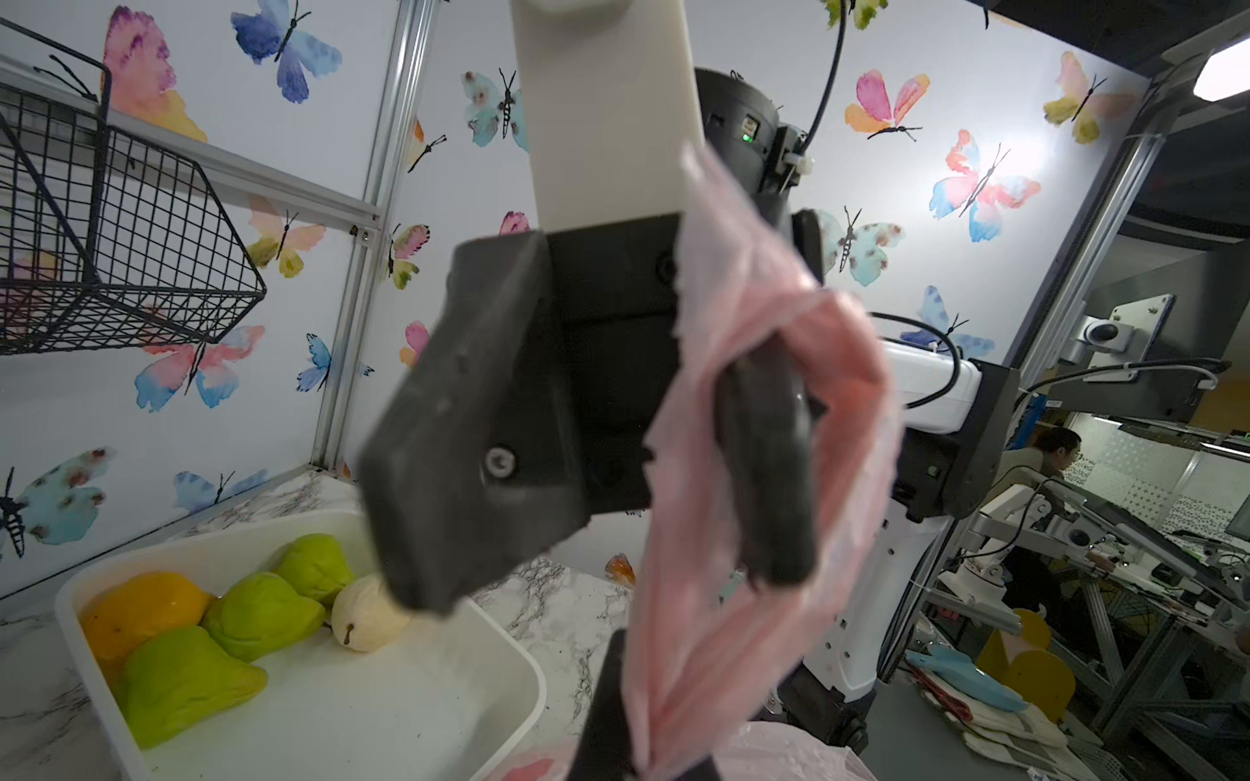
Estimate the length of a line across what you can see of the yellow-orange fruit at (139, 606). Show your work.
Actual size ≈ 5.1 cm
Edges: (125, 582), (157, 634)
Size in pixels = sqrt((157 - 125)^2 + (634 - 582)^2) = 61 px
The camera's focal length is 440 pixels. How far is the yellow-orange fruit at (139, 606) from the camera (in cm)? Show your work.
Distance = focal length * actual size / size in pixels = 440 * 5.1 / 61 = 36.8 cm
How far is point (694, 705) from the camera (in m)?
0.07
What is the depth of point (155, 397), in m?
0.48
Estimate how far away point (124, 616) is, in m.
0.34
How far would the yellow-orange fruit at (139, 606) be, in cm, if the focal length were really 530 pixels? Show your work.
Distance = focal length * actual size / size in pixels = 530 * 5.1 / 61 = 44.3 cm
